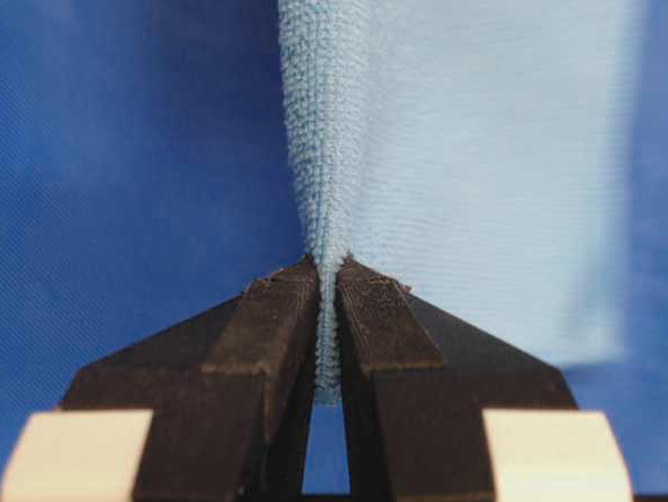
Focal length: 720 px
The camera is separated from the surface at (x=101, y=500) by 62mm.
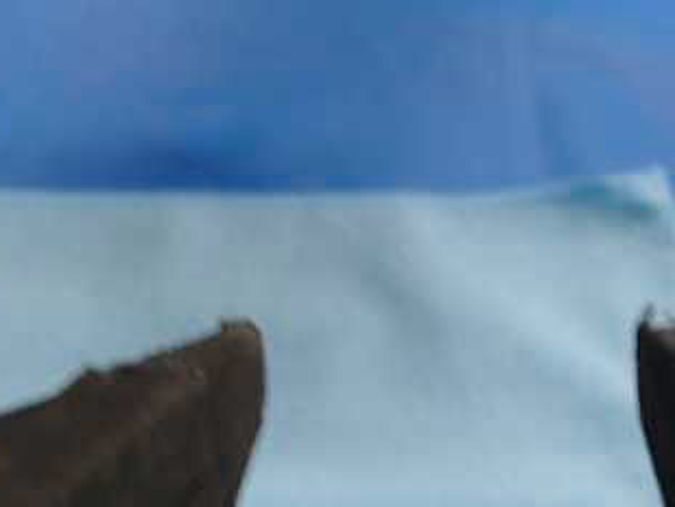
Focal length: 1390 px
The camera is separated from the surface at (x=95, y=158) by 486mm.
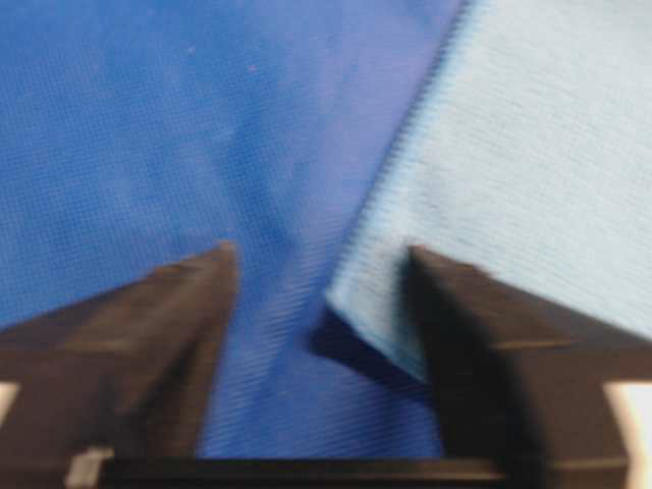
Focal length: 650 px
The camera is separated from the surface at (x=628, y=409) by 69mm.
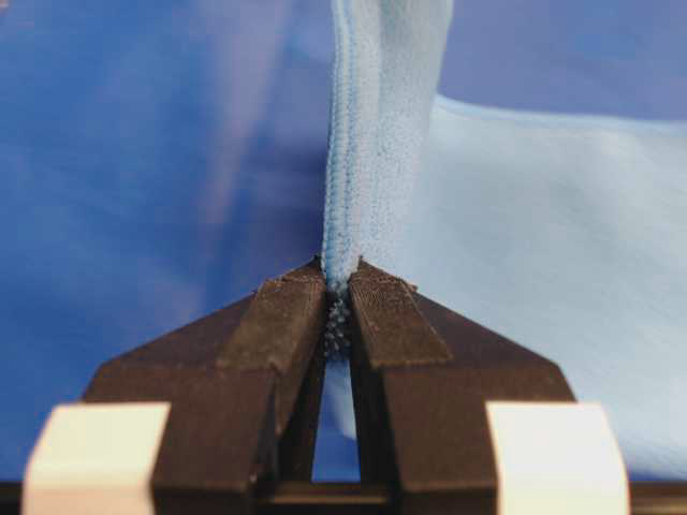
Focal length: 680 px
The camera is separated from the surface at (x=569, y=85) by 282mm.
